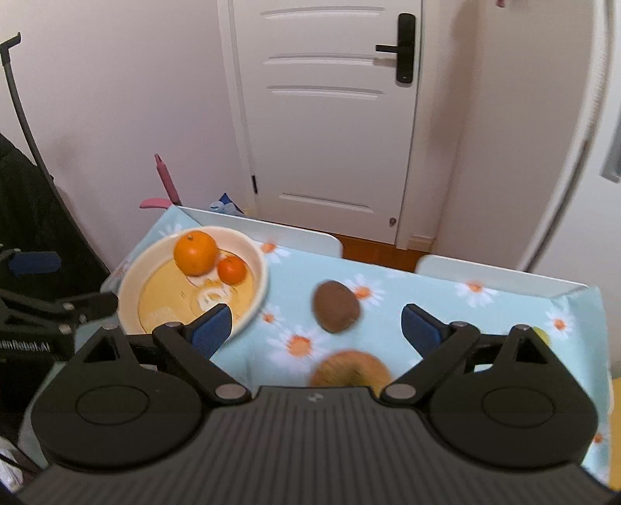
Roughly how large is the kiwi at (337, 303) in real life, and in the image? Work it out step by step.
Real size ~ 5.1 cm
Edge pixels: (314, 316), (355, 295)
Apparent size = sqrt((355 - 314)**2 + (316 - 295)**2) = 46 px
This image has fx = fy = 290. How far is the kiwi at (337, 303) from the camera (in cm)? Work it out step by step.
Depth = focal length * real size / apparent size = 290 * 5.1 / 46 = 32.2 cm
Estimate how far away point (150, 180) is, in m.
0.877
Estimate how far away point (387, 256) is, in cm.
143.9
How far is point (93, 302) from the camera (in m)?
0.145
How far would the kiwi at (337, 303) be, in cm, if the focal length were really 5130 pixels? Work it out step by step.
Depth = focal length * real size / apparent size = 5130 * 5.1 / 46 = 568.8 cm
